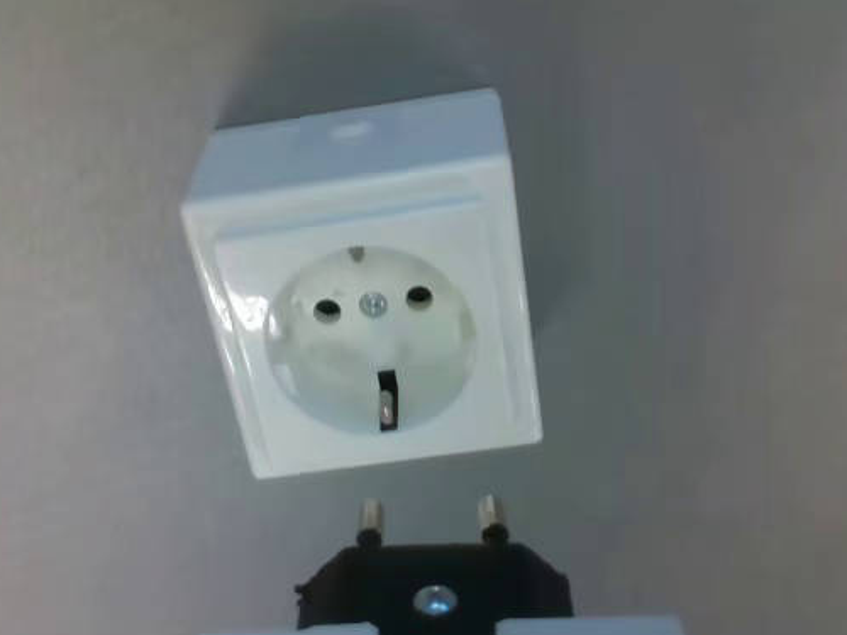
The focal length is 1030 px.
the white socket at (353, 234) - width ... 0.058 metres
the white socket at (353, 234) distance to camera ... 0.182 metres
